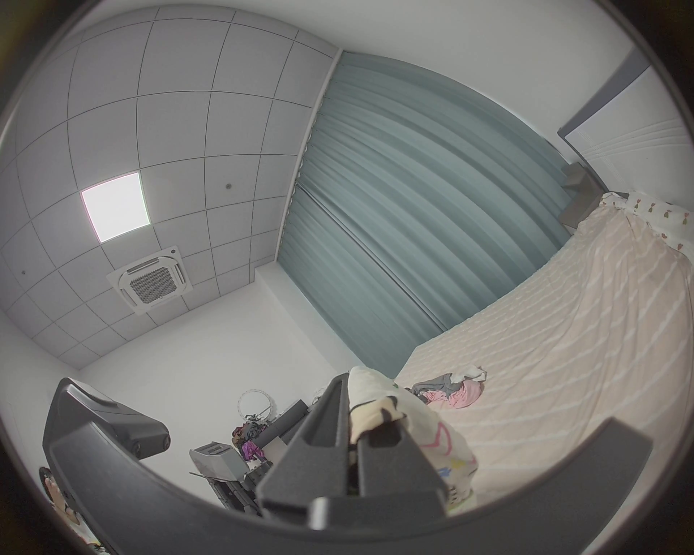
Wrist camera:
Check whether the distance from the camera to the surface at (x=363, y=272) is below 1 m. Answer: no
Which one is closer up, the surface at (x=314, y=262) or the surface at (x=341, y=155)? Answer: the surface at (x=341, y=155)
How far is the surface at (x=443, y=147) from me, looking through this camera (m)? Answer: ~1.15 m
I'm checking: the surface at (x=448, y=392) further than 0.3 m from the camera? Answer: yes
